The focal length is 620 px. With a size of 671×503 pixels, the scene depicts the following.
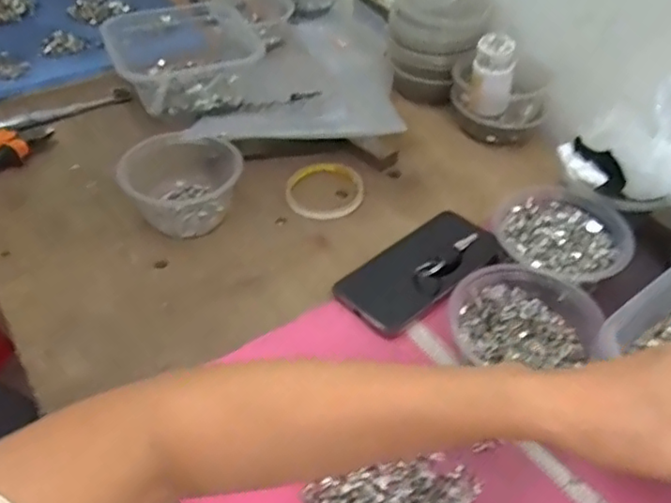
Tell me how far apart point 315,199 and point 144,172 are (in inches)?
6.94

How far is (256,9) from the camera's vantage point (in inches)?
36.81

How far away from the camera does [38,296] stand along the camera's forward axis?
0.546m

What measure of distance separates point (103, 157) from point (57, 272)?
17.6cm

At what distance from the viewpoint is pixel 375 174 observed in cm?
69.0

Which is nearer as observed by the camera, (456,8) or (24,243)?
(24,243)

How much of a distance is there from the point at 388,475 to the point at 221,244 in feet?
0.928

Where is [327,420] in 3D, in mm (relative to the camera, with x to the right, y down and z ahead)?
(-4, 86, 313)

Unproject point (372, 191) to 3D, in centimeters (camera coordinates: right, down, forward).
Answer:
(4.0, -6.5, 67.0)

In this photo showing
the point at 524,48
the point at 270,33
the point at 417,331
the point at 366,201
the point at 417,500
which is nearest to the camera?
the point at 417,500

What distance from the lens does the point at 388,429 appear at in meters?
0.318

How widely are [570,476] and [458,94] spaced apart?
46.2 centimetres

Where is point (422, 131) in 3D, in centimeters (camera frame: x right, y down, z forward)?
(10.4, -14.3, 74.0)

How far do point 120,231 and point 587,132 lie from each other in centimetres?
46.5

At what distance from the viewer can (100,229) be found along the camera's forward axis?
2.010 feet

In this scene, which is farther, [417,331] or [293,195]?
[293,195]

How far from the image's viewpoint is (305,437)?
31.8cm

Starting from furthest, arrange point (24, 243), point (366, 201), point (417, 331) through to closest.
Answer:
point (366, 201)
point (24, 243)
point (417, 331)

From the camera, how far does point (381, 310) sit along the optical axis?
1.798ft

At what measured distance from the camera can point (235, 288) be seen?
0.570 meters

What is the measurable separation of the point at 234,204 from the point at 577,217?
33.3cm

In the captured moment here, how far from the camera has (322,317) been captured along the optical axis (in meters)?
0.527

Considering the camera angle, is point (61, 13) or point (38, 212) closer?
point (38, 212)
